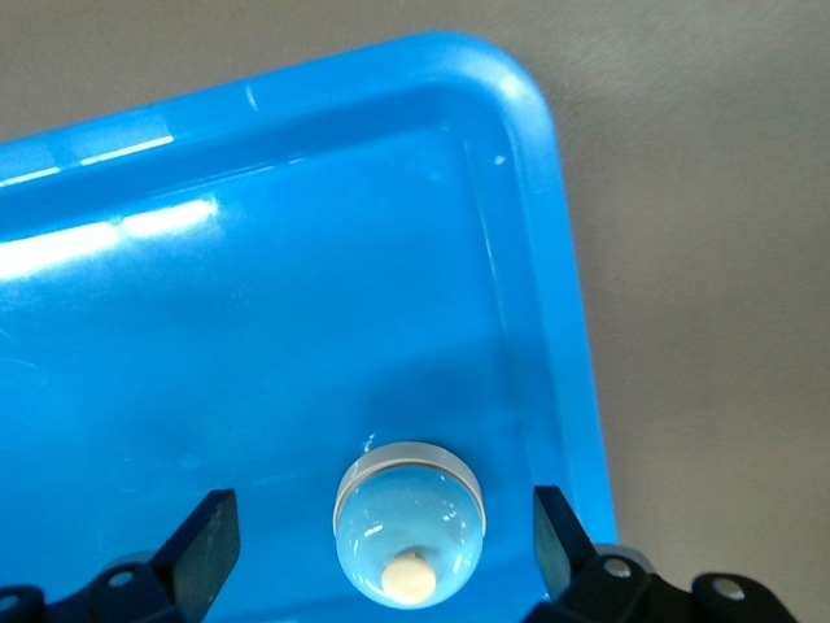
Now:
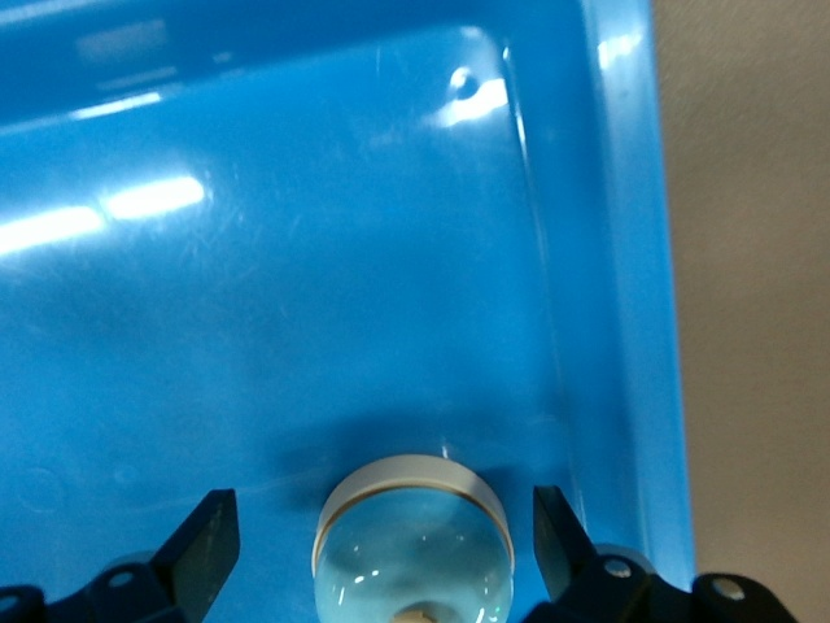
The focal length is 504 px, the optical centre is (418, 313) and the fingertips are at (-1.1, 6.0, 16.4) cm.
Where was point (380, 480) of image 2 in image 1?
[382, 461]
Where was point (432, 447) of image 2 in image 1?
[420, 435]
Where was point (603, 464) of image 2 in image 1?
[544, 439]
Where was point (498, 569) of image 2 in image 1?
[471, 524]
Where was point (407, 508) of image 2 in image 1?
[402, 481]
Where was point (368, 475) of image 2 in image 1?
[374, 458]
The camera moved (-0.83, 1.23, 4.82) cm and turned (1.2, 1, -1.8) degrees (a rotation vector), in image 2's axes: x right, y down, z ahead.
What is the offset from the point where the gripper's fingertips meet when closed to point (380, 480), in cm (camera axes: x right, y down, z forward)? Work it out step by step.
Match in image 1: (382, 461)
Lens distortion: small
Corrected for the turn = (382, 461) rotated by (-1.2, -1, 1.8) degrees = (368, 471)
Parallax in x = 368 - 380 = -12 px
Pixels from centre = 368 - 418 = -50 px
Depth = (focal length * move right - pixels from centre * move ahead) / parallax = (504 * (-0.83) - (-50) * 4.82) / (-12) = (-418.32 - (-241)) / (-12) = -177.32 / (-12) = 14.8 cm
Right of the camera = (x - centre x) * depth / focal length = (380 - 418) * 14.8 / 504 = -1.1 cm
Down from the camera = (y - centre y) * depth / focal length = (480 - 313) * 14.8 / 504 = 4.9 cm
From the fingertips = (right, down, depth) - fingertips = (-1.1, 4.9, 14.8) - (-1.1, 6.0, 16.4) = (0.0, -1.1, -1.6) cm
Between the fingers? maybe
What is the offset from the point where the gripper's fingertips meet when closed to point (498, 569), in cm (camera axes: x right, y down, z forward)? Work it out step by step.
Match in image 1: (471, 524)
Lens distortion: small
Corrected for the turn = (471, 524) rotated by (-1.2, -1, 1.8) degrees = (456, 538)
Parallax in x = 456 - 498 = -42 px
Pixels from centre = 456 - 418 = 38 px
Depth = (focal length * move right - pixels from centre * move ahead) / parallax = (504 * (-0.83) - 38 * 4.82) / (-42) = (-418.32 - 183.16) / (-42) = -601.48 / (-42) = 14.3 cm
Right of the camera = (x - centre x) * depth / focal length = (498 - 418) * 14.3 / 504 = 2.3 cm
Down from the camera = (y - centre y) * depth / focal length = (569 - 313) * 14.3 / 504 = 7.3 cm
From the fingertips = (right, down, depth) - fingertips = (2.3, 7.3, 14.3) - (-1.1, 6.0, 16.4) = (3.4, 1.3, -2.1) cm
Between the fingers? maybe
